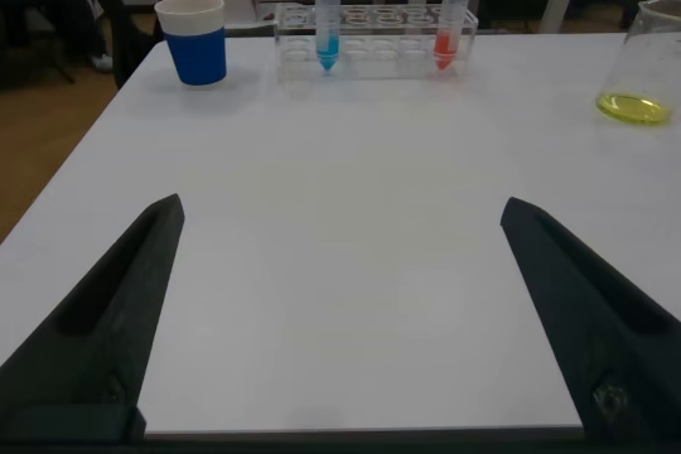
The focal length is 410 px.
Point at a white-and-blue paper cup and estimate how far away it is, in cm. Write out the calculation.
Position in the image: (193, 23)
Edge pixels: (168, 43), (223, 41)
Size in the image = √((223 − 168)² + (43 − 41)²) = 55 px
Real size ≈ 6.2 cm
Distance = focal length × real size / size in the image = 410 × 6.2 / 55 = 46.2 cm
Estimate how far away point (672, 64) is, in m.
0.383
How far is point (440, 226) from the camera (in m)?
0.324
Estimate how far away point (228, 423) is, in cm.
21.5
